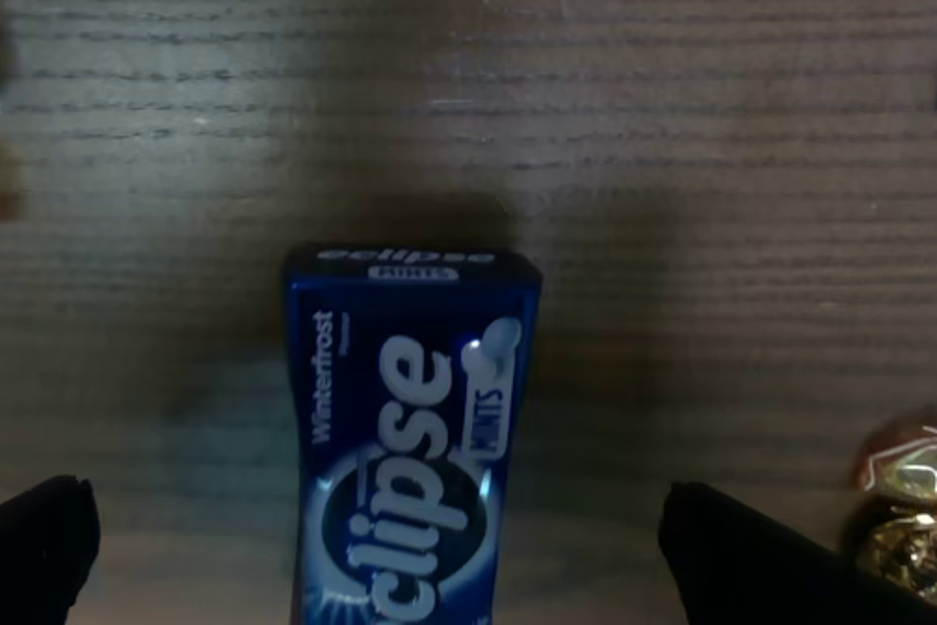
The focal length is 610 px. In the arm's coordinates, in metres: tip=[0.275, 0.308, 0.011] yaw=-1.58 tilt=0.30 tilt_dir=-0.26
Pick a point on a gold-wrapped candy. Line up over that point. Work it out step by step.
Gold-wrapped candy: at (923, 460)
Where the gripper would land: (390, 393)
Gap right in the image ≈ 0.108 m
Gap up in the image ≈ -0.015 m
Image right, in the arm's axes = (cos(yaw), sin(yaw)) = (cos(-1.58), sin(-1.58)) = (-0.009, -1.000)
Image up, in the arm's axes = (-sin(yaw), cos(yaw)) = (1.000, -0.009)
Move = gap right * image right + gap up * image up = 0.108 * (-0.009, -1.000) + (-0.015) * (1.000, -0.009) = (-0.016, -0.108) m
Target = tip + move = (0.275, 0.308) + (-0.016, -0.108) = (0.259, 0.200) m
Distance to move = sqrt((-0.016)^2 + (-0.108)^2) = 0.109 m
Lined up to begin with (within 0.02 m)? 0.109 >= 0.02, so no
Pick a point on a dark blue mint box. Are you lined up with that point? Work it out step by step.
Dark blue mint box: at (408, 317)
Where the gripper would land: (390, 393)
Gap right in the image ≈ 0.003 m
Gap up in the image ≈ 0.026 m
Image right, in the arm's axes = (cos(yaw), sin(yaw)) = (cos(-1.58), sin(-1.58)) = (-0.009, -1.000)
Image up, in the arm's axes = (-sin(yaw), cos(yaw)) = (1.000, -0.009)
Move = gap right * image right + gap up * image up = 0.003 * (-0.009, -1.000) + 0.026 * (1.000, -0.009) = (0.026, -0.003) m
Target = tip + move = (0.275, 0.308) + (0.026, -0.003) = (0.301, 0.305) m
Distance to move = sqrt(0.026^2 + (-0.003)^2) = 0.026 m
Lined up (within 0.02 m)? 0.026 >= 0.02, so no
